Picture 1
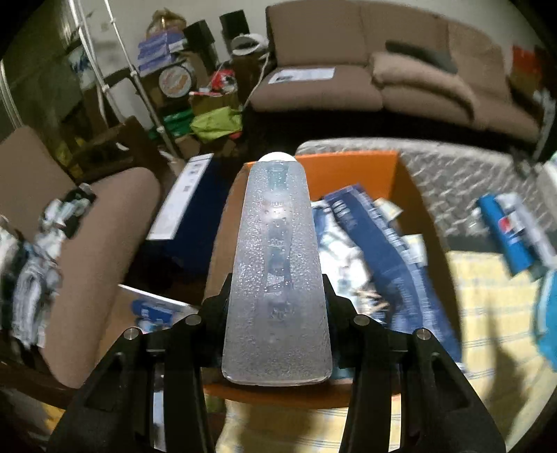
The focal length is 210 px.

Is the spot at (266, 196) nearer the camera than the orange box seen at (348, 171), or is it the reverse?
the spot at (266, 196)

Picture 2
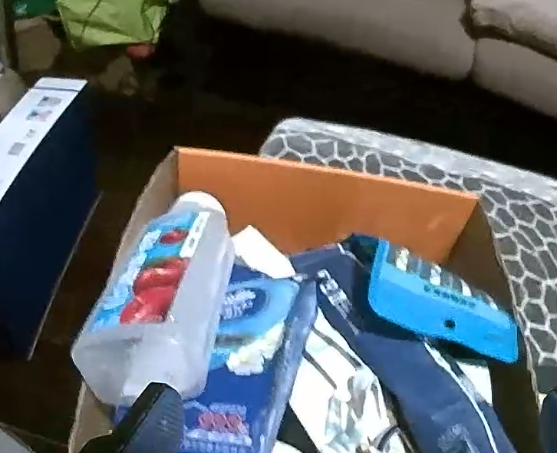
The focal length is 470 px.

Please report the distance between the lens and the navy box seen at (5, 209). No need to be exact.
587 millimetres

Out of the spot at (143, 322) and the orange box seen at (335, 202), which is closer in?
the spot at (143, 322)

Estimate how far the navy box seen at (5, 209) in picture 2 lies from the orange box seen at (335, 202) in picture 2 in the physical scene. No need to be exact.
491 millimetres

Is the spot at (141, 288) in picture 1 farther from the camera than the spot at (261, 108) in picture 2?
nope

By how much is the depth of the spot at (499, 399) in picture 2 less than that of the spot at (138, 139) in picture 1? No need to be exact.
283 millimetres

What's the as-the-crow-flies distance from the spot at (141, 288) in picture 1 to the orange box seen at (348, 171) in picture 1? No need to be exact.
623 millimetres

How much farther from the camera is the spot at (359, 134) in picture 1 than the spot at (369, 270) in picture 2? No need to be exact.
614 millimetres

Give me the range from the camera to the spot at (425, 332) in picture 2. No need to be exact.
247 millimetres

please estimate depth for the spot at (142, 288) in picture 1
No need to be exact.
541 millimetres

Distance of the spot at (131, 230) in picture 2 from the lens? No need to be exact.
282 millimetres

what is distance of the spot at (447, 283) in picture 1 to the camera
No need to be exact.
159 millimetres

